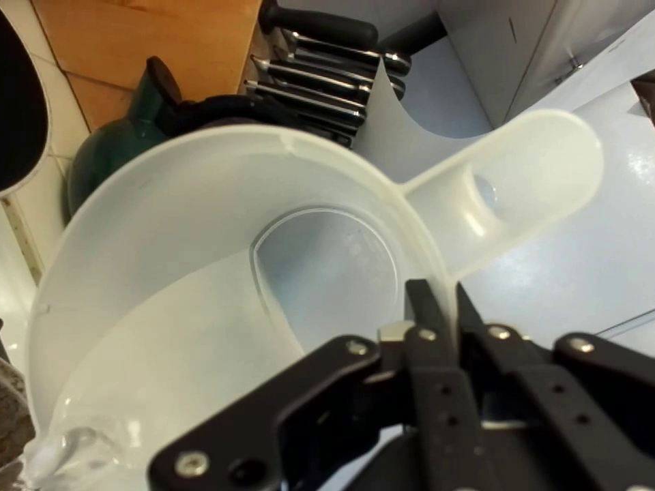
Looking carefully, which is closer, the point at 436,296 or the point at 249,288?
the point at 436,296

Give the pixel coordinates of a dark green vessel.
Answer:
(114,153)

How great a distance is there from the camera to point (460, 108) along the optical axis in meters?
1.098

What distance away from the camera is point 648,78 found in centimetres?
102.3

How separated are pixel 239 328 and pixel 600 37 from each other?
560 millimetres

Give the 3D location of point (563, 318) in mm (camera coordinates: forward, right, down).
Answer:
(1026, 492, 153)

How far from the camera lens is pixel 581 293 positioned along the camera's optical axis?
1.023m

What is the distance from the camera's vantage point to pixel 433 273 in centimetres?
16.2

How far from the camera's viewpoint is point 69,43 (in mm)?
515

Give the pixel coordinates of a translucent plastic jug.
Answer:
(131,198)

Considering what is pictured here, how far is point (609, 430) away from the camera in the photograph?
0.083 meters

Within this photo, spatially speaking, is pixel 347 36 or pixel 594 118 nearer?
pixel 347 36

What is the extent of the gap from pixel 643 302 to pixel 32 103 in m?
1.107

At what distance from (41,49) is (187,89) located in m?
0.159

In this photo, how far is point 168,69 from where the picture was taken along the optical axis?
46.8 centimetres

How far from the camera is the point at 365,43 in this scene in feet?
1.498

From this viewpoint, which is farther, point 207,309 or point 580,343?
point 207,309

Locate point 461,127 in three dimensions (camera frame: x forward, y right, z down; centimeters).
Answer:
(109.4, 29.6, -26.1)

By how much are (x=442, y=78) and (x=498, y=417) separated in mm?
1107
